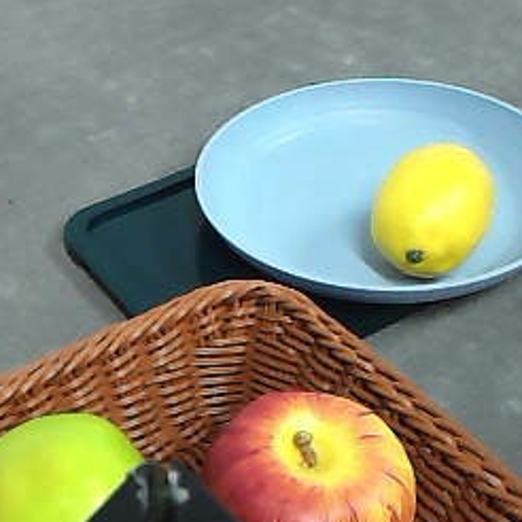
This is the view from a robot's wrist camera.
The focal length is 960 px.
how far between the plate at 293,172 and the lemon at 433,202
Best guess: 130 millimeters.
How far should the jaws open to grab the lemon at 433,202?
About 53 millimeters across.
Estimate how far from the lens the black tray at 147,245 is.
533 millimeters.
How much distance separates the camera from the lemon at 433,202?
Around 453 millimeters.
